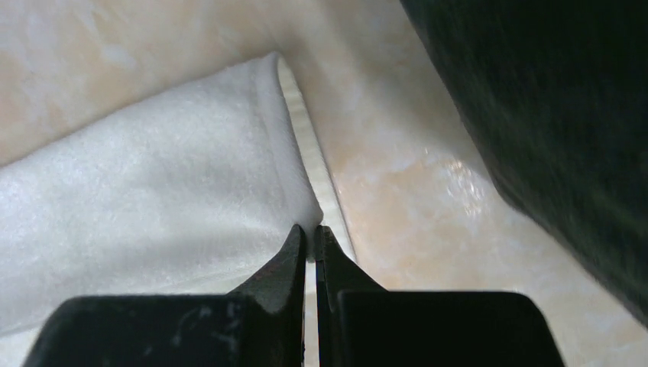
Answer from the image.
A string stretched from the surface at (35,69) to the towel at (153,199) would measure 0.141 m.
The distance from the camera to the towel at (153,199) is 0.198 m.
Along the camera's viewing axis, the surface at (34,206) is 0.208 m out.
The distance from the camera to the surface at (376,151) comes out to 0.222 m.
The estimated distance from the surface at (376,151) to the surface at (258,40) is 0.104 m.
